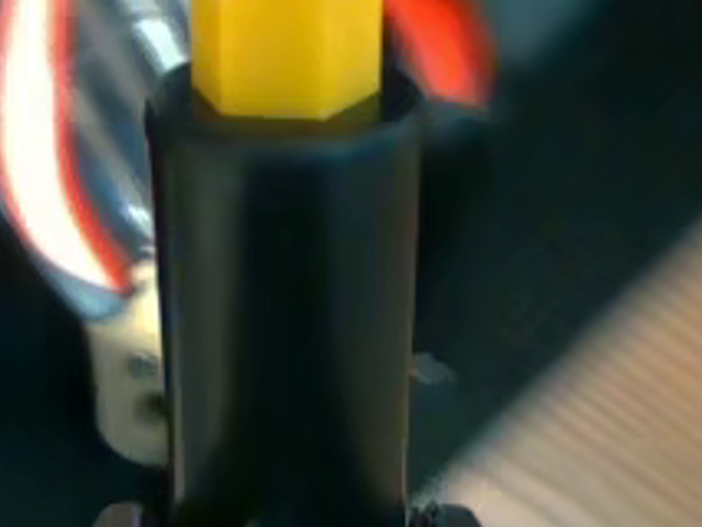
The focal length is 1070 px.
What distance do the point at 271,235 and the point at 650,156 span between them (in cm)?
13.1

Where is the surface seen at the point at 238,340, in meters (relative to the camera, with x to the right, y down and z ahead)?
(-0.007, 0.005, 0.070)

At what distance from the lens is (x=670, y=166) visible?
17.9 centimetres

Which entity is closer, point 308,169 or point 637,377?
point 308,169

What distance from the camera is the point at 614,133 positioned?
0.19 metres

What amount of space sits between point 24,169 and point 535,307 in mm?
86

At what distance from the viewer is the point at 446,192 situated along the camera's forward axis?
219 mm

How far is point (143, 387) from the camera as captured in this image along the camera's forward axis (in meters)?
0.23

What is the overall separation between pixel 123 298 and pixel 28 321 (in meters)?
0.07

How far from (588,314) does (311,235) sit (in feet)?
0.37

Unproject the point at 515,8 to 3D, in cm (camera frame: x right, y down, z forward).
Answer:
(3.4, -5.4, 22.3)

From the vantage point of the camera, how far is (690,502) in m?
0.32

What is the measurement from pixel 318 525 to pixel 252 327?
0.051 ft

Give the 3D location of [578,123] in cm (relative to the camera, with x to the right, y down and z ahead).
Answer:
(4.2, -2.7, 20.2)

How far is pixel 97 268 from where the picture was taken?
16.4cm

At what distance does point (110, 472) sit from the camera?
0.23m

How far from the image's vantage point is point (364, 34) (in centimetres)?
6.9

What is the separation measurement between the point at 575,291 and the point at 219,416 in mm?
114

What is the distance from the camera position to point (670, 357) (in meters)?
0.29
